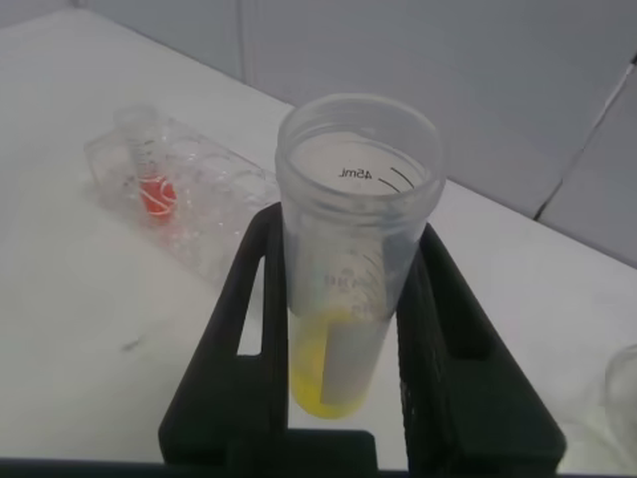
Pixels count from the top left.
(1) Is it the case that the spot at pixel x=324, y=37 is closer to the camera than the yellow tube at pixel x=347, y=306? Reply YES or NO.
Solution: NO
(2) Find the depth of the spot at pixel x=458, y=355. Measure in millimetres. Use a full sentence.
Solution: The camera is separated from the spot at pixel x=458, y=355 by 85 millimetres.
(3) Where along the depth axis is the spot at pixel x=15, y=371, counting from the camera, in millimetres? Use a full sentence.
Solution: The camera sees the spot at pixel x=15, y=371 at a depth of 306 millimetres.
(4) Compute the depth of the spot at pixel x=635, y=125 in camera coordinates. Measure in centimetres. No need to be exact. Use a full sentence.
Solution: From the lens, the spot at pixel x=635, y=125 is about 34 centimetres away.
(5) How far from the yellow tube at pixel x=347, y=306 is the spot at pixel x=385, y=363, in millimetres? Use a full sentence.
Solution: Measured point to point, the spot at pixel x=385, y=363 and the yellow tube at pixel x=347, y=306 are 244 millimetres apart.
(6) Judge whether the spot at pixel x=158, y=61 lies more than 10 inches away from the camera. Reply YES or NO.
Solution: YES
